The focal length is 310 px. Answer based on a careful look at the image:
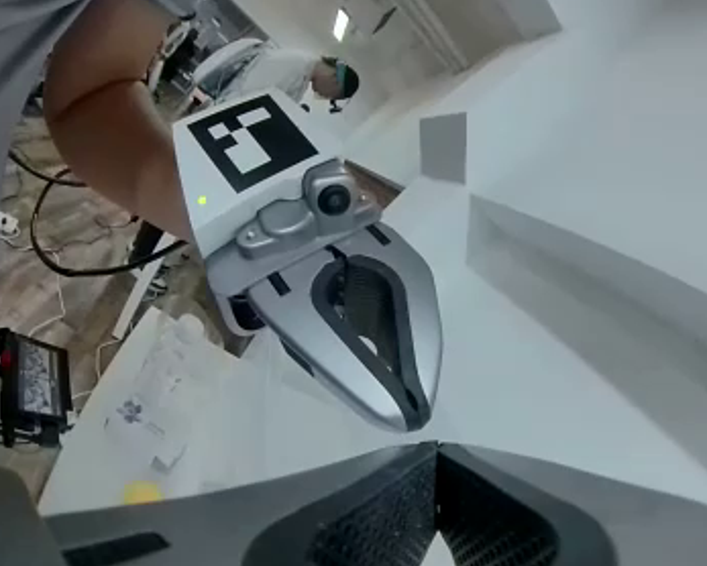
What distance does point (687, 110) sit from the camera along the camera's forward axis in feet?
1.18

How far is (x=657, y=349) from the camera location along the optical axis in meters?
0.34

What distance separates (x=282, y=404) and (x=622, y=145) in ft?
3.16

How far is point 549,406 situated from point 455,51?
300.8 centimetres

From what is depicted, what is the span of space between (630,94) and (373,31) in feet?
13.29

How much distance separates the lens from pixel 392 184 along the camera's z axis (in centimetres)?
160.7

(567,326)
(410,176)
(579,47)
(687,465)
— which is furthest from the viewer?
(410,176)

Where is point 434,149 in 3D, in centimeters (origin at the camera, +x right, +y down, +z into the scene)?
(25.4, -45.1, 96.6)

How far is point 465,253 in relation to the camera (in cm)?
86.8

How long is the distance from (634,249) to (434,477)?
456 mm

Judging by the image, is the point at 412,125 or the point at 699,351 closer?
the point at 699,351

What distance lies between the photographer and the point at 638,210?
1.155 ft

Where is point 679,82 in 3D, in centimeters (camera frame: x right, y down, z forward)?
(73.8, -52.5, 40.8)

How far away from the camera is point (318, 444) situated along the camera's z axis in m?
0.68

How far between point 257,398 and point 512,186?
0.78 metres

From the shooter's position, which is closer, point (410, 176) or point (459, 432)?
point (459, 432)

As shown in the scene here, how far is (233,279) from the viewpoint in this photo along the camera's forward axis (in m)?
0.15

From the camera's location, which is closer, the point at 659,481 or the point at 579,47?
the point at 659,481

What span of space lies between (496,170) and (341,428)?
0.82 metres

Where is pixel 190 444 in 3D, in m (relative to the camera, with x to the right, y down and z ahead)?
(-0.290, 0.265, 0.484)

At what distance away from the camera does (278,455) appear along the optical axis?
589 millimetres

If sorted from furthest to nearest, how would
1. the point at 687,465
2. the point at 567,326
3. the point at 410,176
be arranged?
the point at 410,176 → the point at 567,326 → the point at 687,465

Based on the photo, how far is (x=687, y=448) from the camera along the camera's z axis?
227mm
